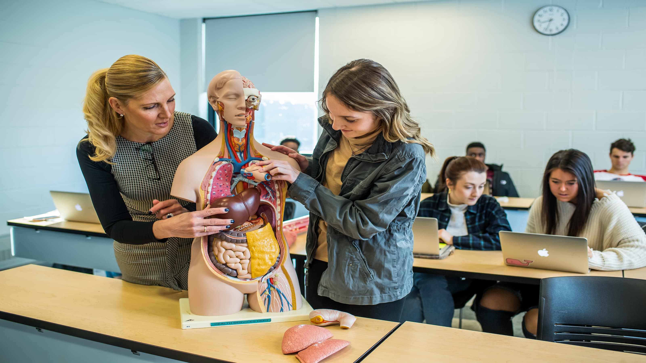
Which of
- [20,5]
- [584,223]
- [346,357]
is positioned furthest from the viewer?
[20,5]

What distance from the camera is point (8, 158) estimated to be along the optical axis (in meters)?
4.09

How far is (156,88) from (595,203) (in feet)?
6.94

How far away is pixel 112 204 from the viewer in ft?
4.75

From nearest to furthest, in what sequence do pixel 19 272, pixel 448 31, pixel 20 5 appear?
pixel 19 272 < pixel 20 5 < pixel 448 31

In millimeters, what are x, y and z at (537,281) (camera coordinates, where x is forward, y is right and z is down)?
(1967, 938, 436)

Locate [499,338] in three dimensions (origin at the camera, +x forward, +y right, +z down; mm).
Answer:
(1265, 497, 443)

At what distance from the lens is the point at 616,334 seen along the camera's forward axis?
57.7 inches

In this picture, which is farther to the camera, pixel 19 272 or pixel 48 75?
pixel 48 75

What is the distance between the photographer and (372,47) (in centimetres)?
523

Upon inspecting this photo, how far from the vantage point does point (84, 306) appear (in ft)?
4.92

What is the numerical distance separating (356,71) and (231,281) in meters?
0.70

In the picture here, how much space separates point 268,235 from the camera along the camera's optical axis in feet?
4.41

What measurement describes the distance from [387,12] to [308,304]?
439 centimetres

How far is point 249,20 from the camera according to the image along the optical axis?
5.75 metres

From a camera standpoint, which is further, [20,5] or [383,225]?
[20,5]

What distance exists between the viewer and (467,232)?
261 centimetres

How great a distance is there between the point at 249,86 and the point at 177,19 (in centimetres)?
529

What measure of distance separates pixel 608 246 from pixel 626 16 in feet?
10.6

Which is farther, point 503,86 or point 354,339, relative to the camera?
point 503,86

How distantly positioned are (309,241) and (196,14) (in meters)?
5.12

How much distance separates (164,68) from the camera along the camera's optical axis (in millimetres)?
5824

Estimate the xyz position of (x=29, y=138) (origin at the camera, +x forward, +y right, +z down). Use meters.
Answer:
(4.26, -2.78, -0.41)
